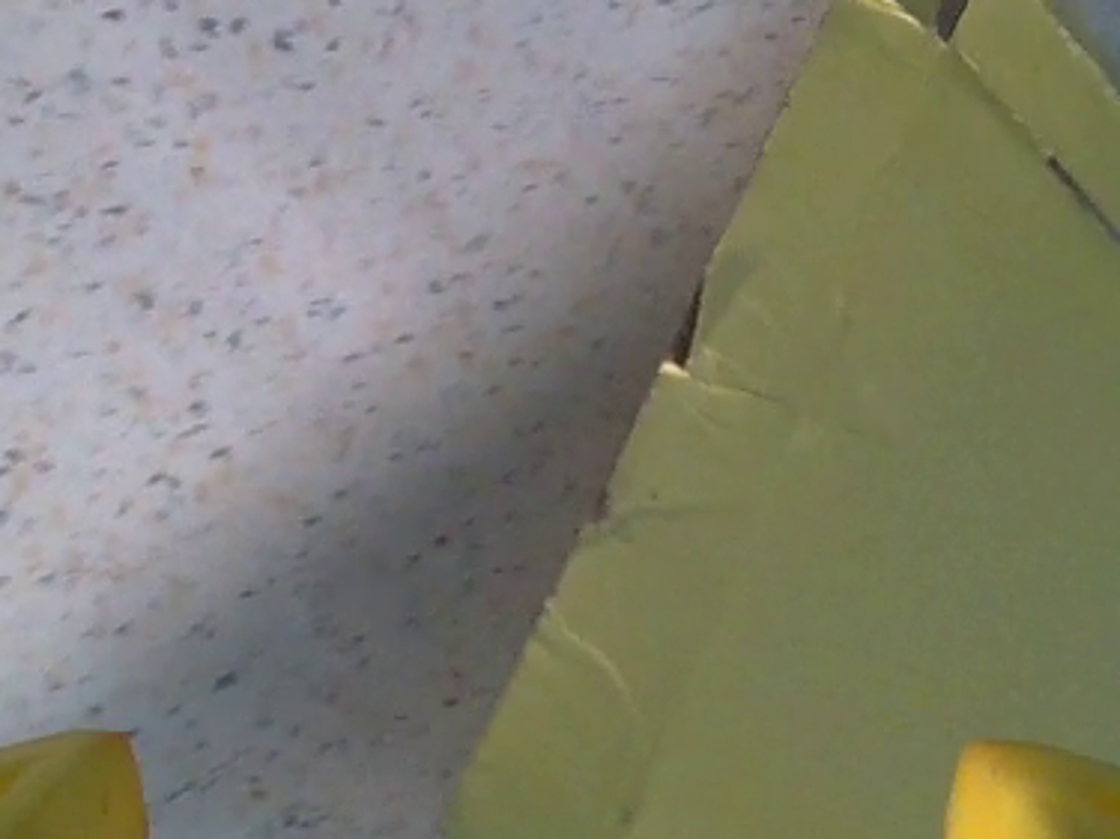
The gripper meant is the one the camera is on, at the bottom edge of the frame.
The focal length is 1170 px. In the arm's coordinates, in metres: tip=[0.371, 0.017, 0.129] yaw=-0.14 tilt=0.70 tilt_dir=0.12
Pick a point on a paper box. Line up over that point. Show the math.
Paper box: pixel (927, 500)
Where the gripper would land: (73, 414)
Error right in the picture ≈ 0.141 m
Error up in the picture ≈ -0.032 m
Picture right, in the arm's axes = (cos(yaw), sin(yaw)) = (cos(-0.14), sin(-0.14)) = (0.990, -0.140)
Picture up, in the arm's axes = (-sin(yaw), cos(yaw)) = (0.140, 0.990)
Move = error right × picture right + error up × picture up = 0.141 × (0.990, -0.140) + (-0.032) × (0.140, 0.990) = (0.135, -0.051) m
Goal = tip + move = (0.371, 0.017) + (0.135, -0.051) = (0.506, -0.034) m
Distance to move = √(0.135² + (-0.051)²) = 0.144 m
Lined up to begin with (within 0.02 m)? 0.144 ≥ 0.02, so no
